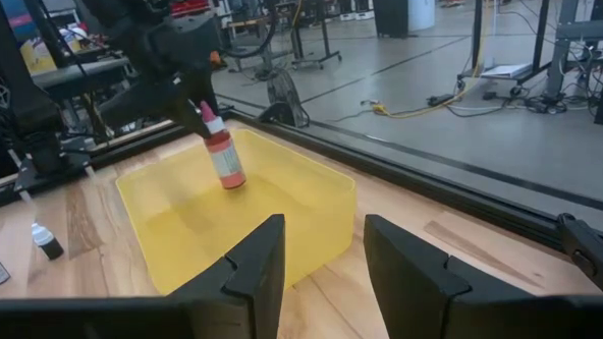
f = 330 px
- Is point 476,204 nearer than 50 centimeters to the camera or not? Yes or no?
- yes
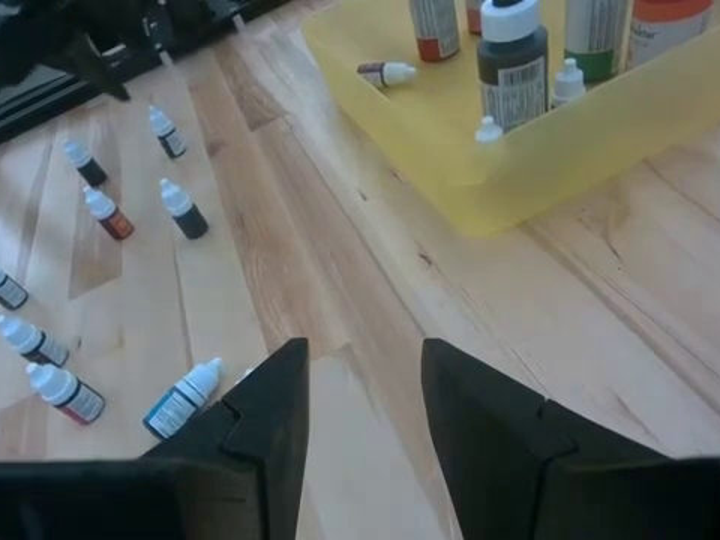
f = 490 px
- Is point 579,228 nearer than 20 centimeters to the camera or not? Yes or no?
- no
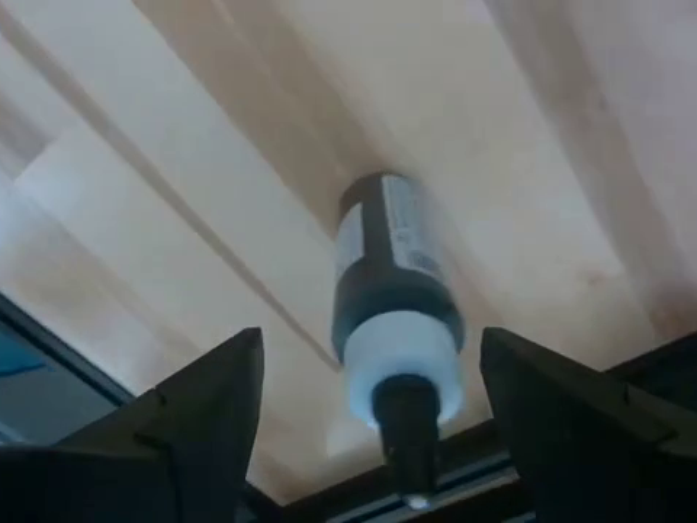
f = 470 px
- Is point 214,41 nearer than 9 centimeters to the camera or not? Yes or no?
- no
